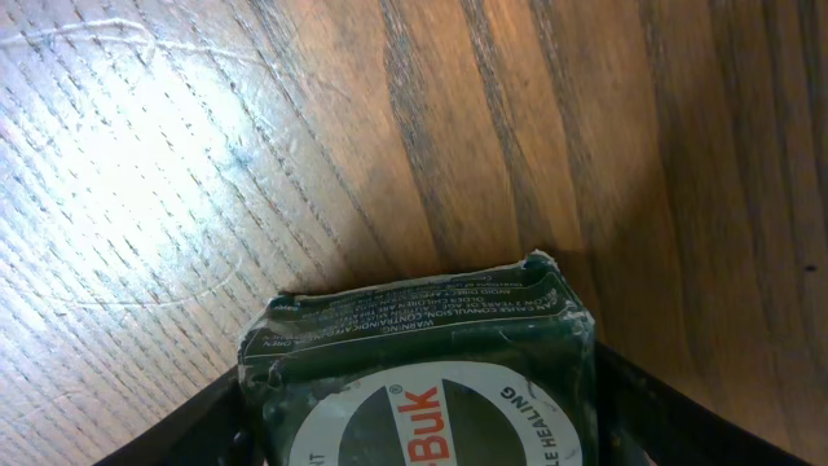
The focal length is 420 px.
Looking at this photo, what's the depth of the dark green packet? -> 7.0 centimeters.
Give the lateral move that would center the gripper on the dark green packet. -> Right 0.4 centimeters.
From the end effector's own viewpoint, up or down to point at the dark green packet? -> Up.
